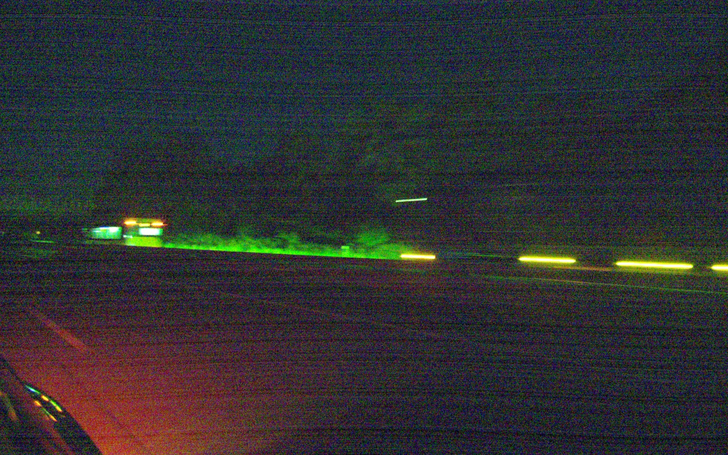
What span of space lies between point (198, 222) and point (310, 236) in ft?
73.1

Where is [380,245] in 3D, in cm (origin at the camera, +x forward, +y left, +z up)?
(3438, -197, -175)

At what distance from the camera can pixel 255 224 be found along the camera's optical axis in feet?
172

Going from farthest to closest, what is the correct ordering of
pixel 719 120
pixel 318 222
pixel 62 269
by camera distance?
pixel 318 222, pixel 719 120, pixel 62 269

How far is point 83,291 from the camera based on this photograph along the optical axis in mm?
9918

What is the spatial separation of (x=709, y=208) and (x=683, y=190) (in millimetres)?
741

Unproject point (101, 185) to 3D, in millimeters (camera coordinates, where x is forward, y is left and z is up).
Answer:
(74650, 50790, 7834)

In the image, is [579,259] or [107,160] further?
[107,160]

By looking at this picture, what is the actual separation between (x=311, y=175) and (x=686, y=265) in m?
48.6

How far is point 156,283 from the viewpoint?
37.9ft

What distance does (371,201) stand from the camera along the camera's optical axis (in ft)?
153

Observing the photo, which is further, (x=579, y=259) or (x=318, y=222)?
(x=318, y=222)

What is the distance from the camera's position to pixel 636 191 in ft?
36.8

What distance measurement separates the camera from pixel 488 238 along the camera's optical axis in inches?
556

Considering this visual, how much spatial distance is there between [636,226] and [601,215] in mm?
942

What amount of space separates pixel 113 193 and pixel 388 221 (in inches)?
1821

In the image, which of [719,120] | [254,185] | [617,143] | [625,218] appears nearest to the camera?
[625,218]

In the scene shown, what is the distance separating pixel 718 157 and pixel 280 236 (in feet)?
142

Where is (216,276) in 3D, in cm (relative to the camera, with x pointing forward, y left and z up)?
(1278, 480, -166)

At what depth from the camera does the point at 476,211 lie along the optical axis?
47.5 ft

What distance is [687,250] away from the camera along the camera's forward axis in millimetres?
10389

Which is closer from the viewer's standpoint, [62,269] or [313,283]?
[313,283]

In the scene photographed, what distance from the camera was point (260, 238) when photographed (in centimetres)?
5182
